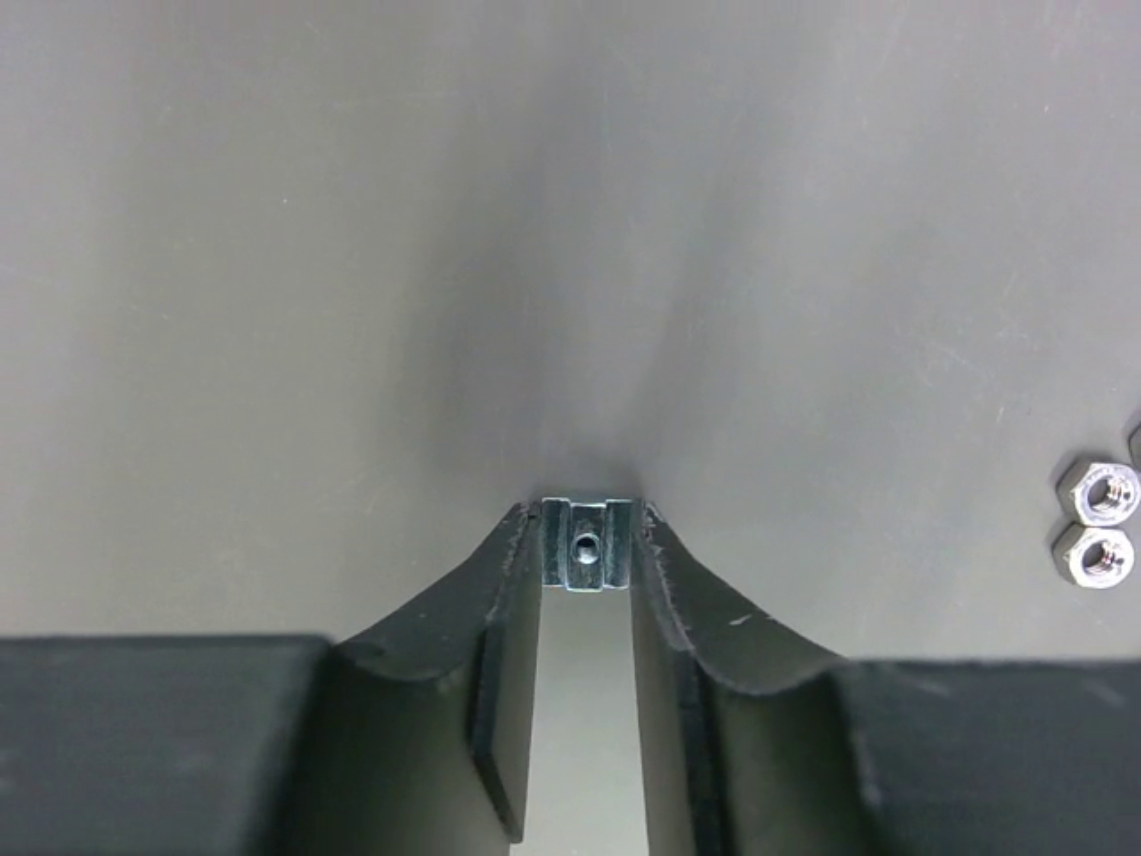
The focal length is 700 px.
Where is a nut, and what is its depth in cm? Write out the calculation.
Position in the image: (1095, 557)
Edges: (1090, 588), (1097, 528)
Span in pixels = √((1097 - 1090)² + (588 - 528)²) = 60 px
Real span ≈ 1.4 cm
Depth = focal length × real span / span in pixels = 700 × 1.4 / 60 = 16.3 cm
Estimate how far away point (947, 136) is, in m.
0.136
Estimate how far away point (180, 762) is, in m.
0.031
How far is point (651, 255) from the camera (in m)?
0.140
